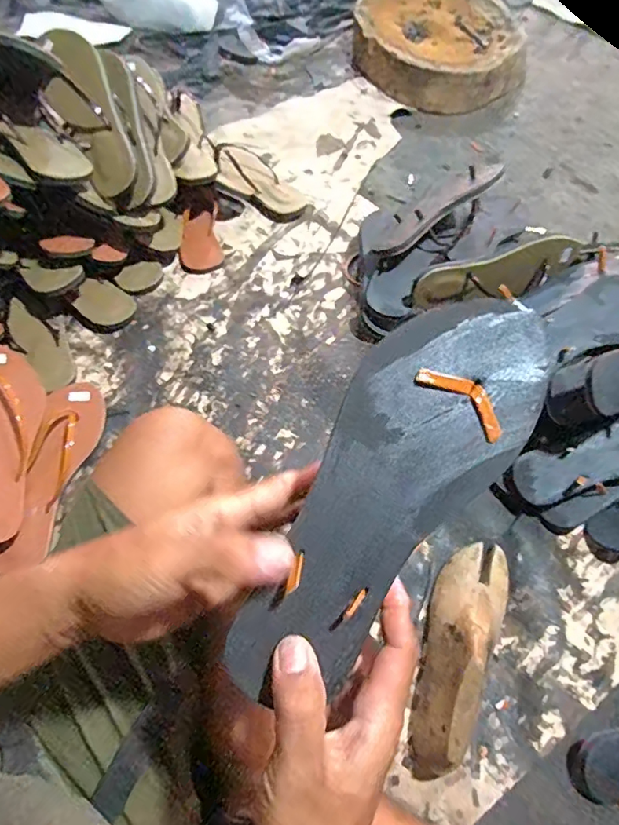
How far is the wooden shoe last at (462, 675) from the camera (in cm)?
54.5
